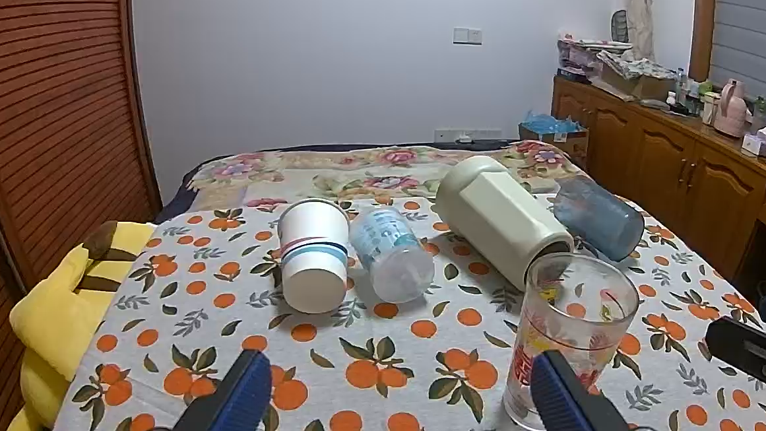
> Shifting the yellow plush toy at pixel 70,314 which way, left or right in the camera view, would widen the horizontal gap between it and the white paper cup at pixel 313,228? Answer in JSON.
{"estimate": "left"}
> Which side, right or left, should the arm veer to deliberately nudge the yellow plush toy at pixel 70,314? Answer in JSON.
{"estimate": "left"}
